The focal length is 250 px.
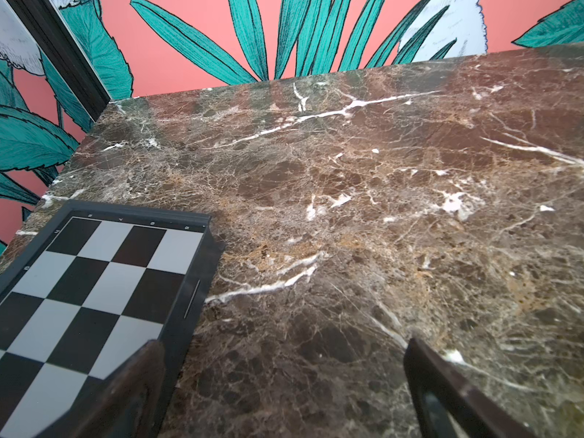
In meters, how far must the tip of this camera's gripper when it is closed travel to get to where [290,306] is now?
0.074

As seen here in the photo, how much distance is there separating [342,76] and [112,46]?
1.097ft

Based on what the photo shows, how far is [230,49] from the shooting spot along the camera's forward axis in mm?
353

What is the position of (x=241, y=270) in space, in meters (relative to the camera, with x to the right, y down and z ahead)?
(-0.039, 0.036, 0.187)

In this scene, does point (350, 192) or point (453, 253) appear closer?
point (453, 253)

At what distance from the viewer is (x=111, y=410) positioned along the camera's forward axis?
6.7 cm

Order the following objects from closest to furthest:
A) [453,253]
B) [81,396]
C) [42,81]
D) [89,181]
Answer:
[81,396]
[453,253]
[89,181]
[42,81]

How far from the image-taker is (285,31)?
34.2 cm

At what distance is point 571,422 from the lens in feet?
0.426

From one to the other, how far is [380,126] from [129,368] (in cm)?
28.5

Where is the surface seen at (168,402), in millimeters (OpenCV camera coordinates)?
(-71, 98, 141)

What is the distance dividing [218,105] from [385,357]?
1.062ft

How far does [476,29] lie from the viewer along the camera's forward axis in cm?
36.5

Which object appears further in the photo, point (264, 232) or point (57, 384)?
point (264, 232)

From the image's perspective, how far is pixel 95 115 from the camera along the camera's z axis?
381mm

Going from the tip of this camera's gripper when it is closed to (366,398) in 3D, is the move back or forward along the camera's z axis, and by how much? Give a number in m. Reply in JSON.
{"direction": "forward", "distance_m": 0.043}

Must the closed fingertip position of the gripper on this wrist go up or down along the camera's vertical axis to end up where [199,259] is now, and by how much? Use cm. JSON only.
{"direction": "up", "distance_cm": 2.4}

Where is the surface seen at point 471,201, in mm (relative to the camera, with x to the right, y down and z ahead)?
(148, -14, 210)

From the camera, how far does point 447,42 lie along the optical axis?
374mm

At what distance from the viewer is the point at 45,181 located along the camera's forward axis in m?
0.303

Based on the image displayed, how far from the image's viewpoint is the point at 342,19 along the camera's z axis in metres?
0.340

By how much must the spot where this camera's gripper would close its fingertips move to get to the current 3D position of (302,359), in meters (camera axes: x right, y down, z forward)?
(0.011, 0.031, 0.055)

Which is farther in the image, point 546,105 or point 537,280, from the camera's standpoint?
point 546,105

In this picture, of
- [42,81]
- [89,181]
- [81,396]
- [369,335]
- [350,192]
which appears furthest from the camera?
[42,81]

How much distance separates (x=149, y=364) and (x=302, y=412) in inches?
3.56

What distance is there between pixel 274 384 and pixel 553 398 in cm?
14.4

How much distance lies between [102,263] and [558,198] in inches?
13.46
